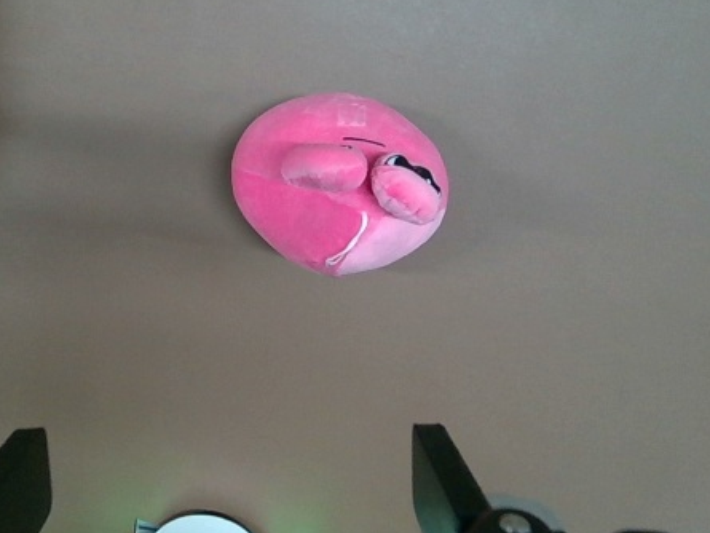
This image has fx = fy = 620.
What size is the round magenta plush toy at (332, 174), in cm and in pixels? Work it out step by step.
Actual size: about 16.6 cm
Edge pixels: (269, 111), (409, 251)
Size in pixels = sqrt((409 - 269)^2 + (251 - 111)^2) = 198 px
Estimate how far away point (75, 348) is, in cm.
67.3
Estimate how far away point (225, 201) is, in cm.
62.1
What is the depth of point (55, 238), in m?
0.643
